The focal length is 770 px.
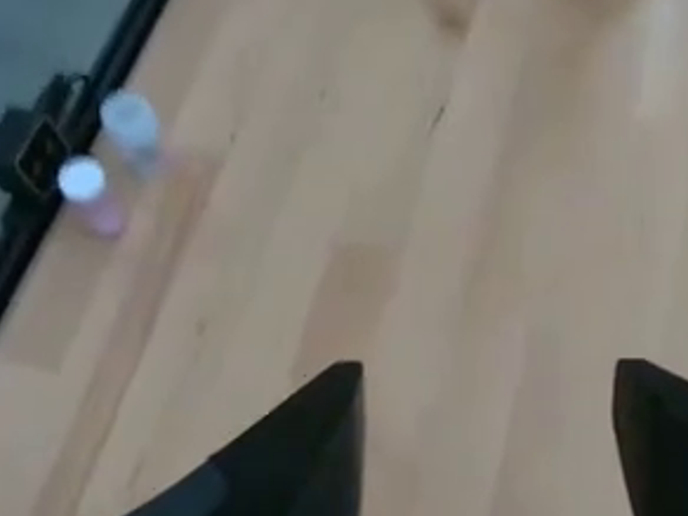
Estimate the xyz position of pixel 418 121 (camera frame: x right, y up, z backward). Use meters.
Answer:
(0.057, 0.102, -0.569)

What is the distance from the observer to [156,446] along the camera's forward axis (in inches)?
18.70

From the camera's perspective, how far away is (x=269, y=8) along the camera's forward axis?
2.029 ft

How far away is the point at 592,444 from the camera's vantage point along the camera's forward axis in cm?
46.6

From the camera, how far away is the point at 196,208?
21.38 inches

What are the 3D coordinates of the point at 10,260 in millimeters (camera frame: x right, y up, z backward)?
(-219, -2, -528)

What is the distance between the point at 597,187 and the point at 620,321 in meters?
0.104

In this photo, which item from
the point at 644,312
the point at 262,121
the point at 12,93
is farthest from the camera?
the point at 12,93

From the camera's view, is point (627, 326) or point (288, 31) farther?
point (288, 31)

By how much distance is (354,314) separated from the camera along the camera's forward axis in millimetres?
506

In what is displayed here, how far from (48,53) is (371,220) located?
1366 mm

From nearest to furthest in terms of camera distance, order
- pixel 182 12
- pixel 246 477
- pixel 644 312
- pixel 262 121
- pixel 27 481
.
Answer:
1. pixel 246 477
2. pixel 27 481
3. pixel 644 312
4. pixel 262 121
5. pixel 182 12

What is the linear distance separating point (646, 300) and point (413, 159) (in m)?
0.192

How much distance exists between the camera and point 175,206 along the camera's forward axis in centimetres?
54.4

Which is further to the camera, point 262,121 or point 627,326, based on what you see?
point 262,121

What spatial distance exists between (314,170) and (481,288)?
0.481ft

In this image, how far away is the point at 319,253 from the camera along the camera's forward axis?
52.6cm

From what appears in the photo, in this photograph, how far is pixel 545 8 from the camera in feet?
2.015

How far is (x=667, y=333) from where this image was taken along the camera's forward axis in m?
0.494

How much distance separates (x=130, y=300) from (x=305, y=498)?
0.464 m

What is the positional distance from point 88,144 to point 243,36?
145 millimetres

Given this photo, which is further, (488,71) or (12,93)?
(12,93)

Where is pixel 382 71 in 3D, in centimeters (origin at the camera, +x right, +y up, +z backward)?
(3.1, 14.3, -58.9)
